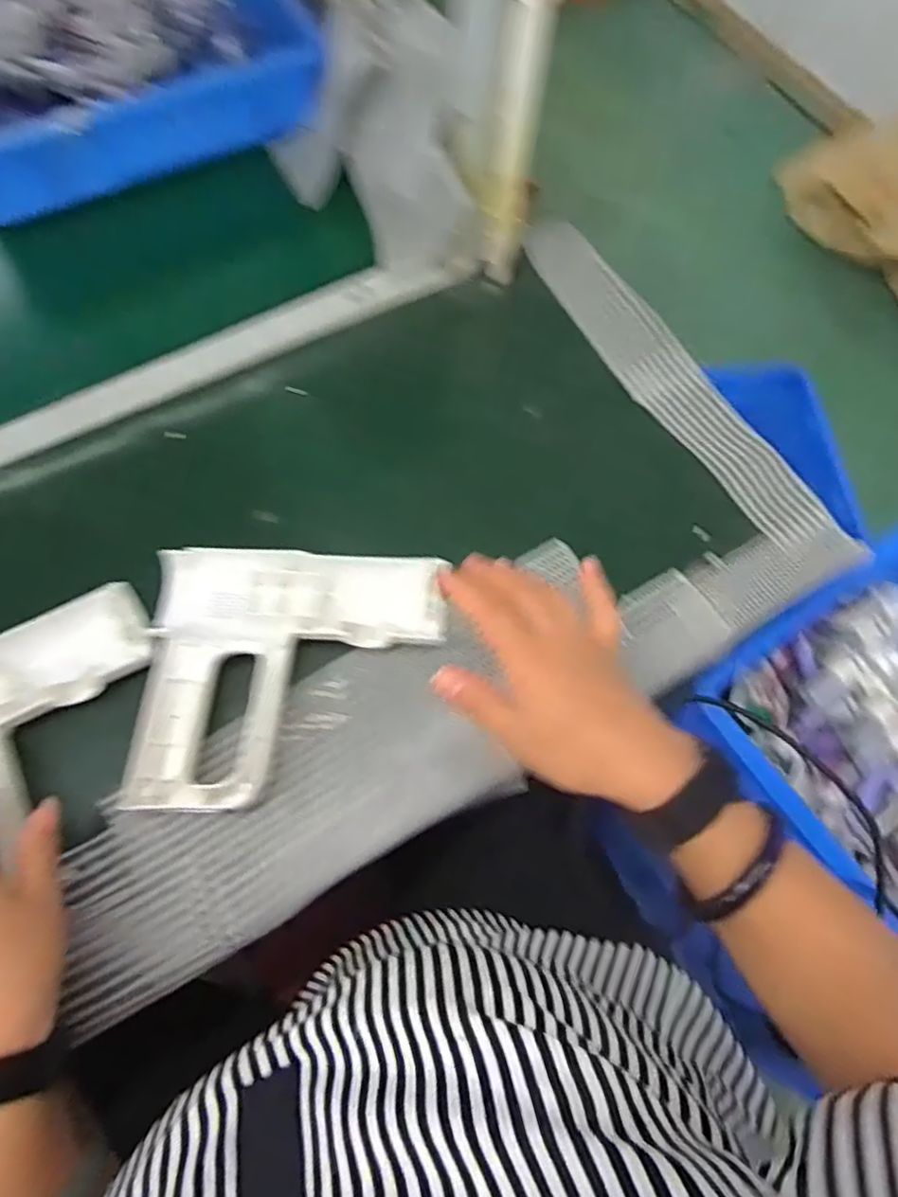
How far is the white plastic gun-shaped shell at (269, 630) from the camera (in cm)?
48.3
